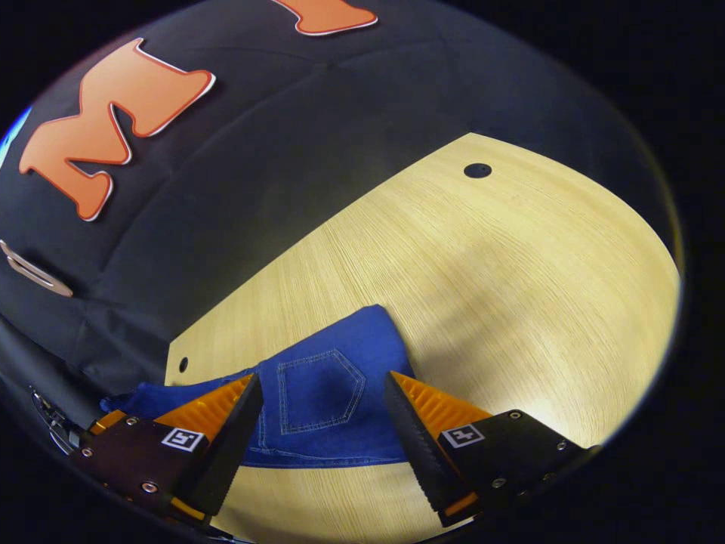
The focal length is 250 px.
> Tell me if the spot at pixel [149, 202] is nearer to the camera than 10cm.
no
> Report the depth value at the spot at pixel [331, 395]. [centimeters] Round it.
approximately 22cm
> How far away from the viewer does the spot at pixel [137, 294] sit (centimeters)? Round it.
approximately 39cm
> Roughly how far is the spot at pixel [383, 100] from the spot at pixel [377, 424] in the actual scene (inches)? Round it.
approximately 20in
